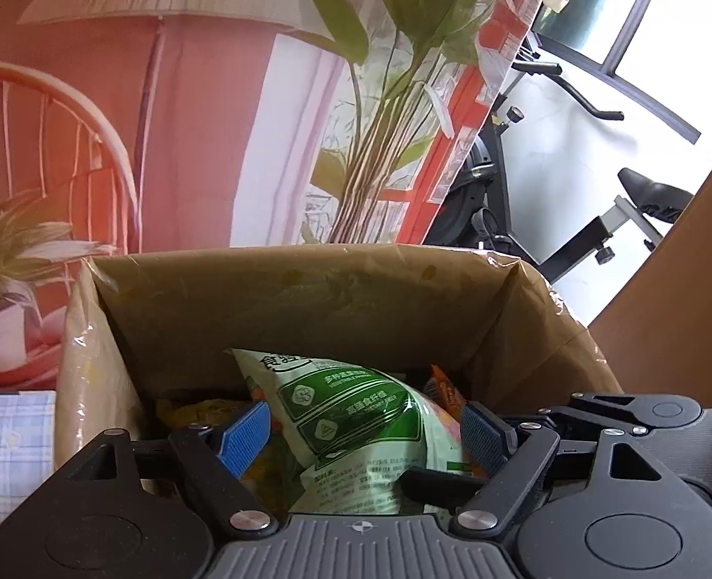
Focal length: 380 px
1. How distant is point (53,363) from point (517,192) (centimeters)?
148.1
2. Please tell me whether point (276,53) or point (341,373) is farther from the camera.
point (276,53)
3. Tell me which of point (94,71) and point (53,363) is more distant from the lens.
point (53,363)
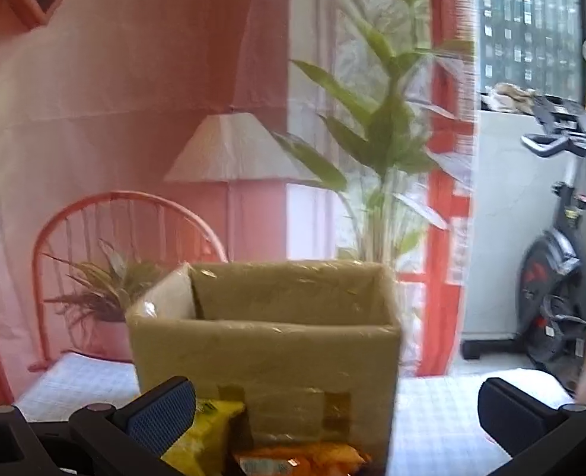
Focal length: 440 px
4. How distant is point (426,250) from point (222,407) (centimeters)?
59.9
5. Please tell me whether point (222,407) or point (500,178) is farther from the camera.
point (500,178)
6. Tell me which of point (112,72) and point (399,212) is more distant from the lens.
point (399,212)
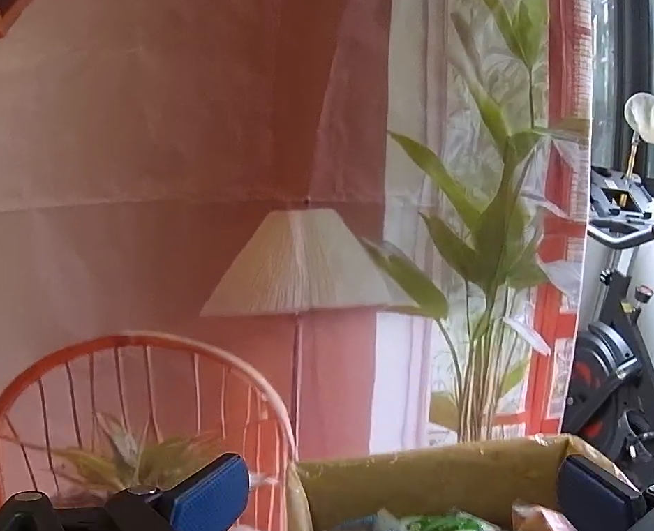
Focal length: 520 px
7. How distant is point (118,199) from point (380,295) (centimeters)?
33.7
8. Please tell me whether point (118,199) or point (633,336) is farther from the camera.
point (633,336)
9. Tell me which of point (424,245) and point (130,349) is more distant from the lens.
point (424,245)
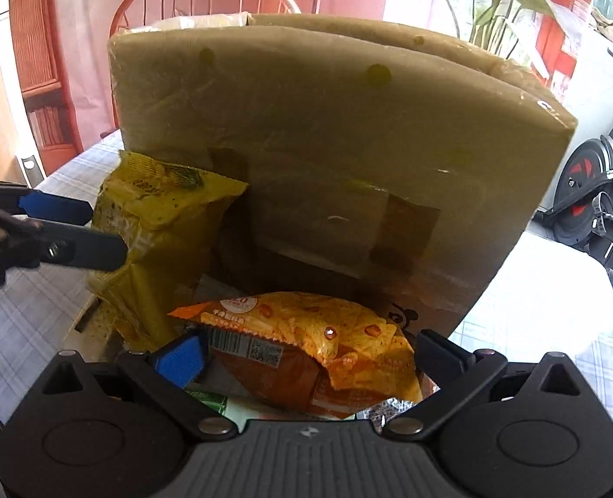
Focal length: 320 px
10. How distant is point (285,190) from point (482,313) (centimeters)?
23.7
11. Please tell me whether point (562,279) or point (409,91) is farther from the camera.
point (562,279)
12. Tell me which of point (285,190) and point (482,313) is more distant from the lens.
point (482,313)
